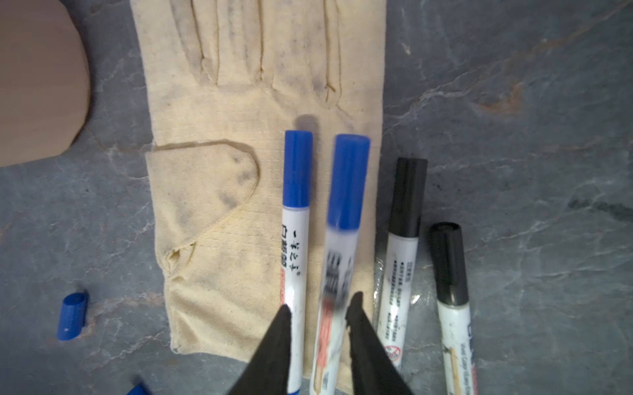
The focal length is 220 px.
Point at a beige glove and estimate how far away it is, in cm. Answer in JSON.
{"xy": [256, 69], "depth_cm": 10.7}
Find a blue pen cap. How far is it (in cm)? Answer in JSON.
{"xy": [346, 192], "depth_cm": 9.1}
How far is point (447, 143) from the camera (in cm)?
10.3
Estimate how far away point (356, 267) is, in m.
0.12
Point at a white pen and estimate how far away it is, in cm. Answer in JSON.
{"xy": [297, 154], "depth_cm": 10.2}
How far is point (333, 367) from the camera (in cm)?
11.0
